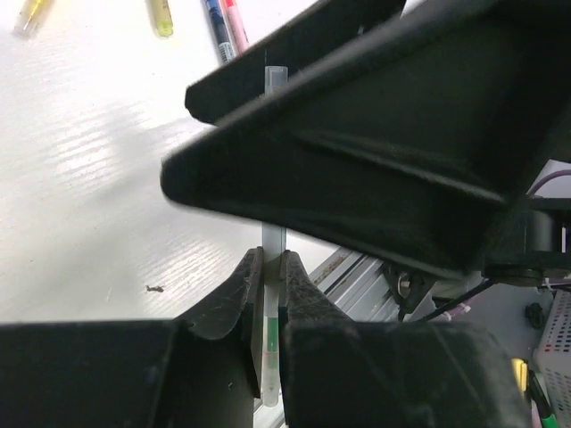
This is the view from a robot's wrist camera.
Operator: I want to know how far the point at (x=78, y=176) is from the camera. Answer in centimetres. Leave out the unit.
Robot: 21.6
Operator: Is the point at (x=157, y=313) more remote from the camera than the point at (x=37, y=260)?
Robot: Yes.
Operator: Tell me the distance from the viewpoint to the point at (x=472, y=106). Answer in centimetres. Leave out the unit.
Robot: 8.0
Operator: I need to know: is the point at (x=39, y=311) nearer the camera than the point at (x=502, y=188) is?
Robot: No.
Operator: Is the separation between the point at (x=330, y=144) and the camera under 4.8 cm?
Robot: No.
